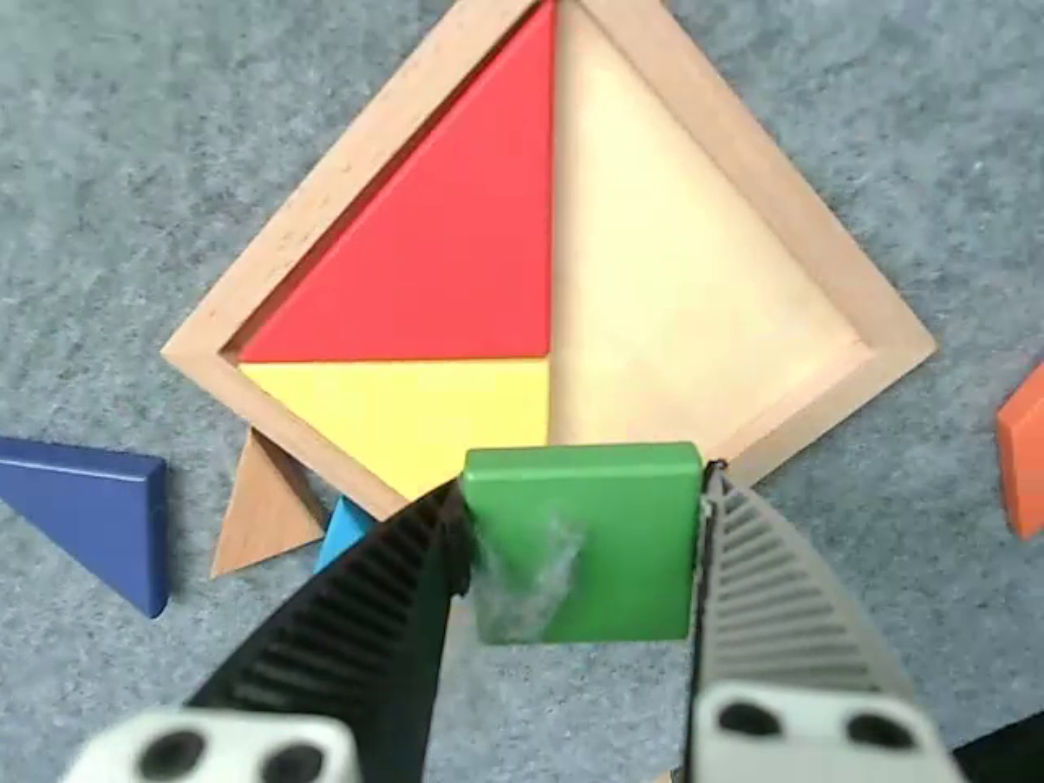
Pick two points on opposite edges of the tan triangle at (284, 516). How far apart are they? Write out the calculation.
Physical span ~ 2.2 cm
Edge pixels: (230, 502), (322, 527)
Span in the image = sqrt((322 - 230)**2 + (527 - 502)**2) = 95 px
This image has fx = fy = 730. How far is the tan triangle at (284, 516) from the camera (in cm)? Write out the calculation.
Distance = focal length * physical span / span in the image = 730 * 2.2 / 95 = 16.9 cm
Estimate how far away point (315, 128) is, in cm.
14.6
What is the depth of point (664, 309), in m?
0.161
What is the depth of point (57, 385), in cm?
17.3
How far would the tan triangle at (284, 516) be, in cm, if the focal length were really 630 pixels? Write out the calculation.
Distance = focal length * physical span / span in the image = 630 * 2.2 / 95 = 14.6 cm
